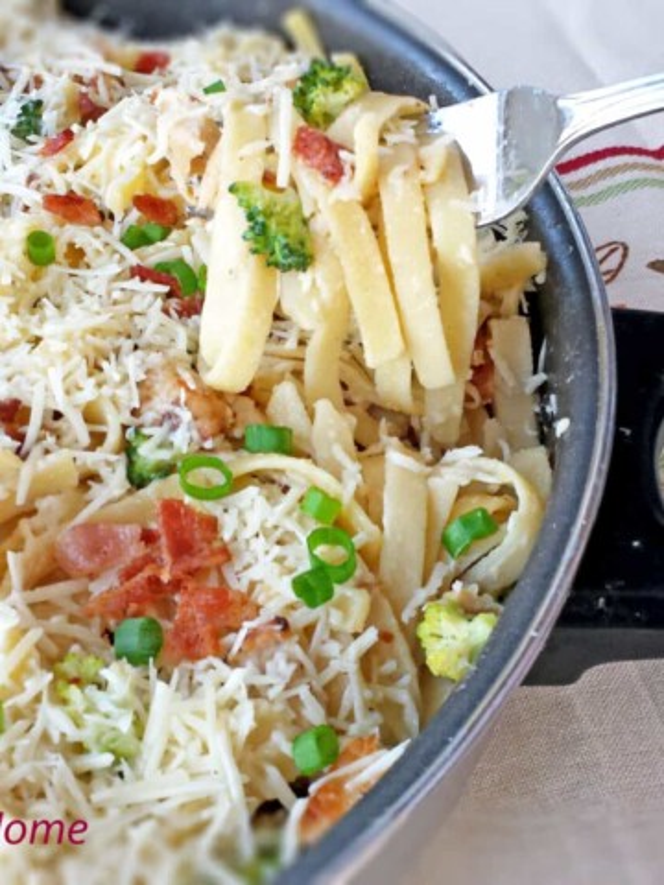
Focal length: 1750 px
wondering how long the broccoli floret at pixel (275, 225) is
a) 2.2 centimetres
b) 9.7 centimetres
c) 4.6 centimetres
a
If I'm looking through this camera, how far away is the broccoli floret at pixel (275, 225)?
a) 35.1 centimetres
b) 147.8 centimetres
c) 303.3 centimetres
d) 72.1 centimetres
a
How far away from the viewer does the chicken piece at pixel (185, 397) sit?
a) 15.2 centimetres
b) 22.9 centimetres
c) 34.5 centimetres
c
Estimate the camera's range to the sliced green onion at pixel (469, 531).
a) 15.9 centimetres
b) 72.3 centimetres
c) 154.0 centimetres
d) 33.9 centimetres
d
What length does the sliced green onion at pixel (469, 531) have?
1.1 centimetres
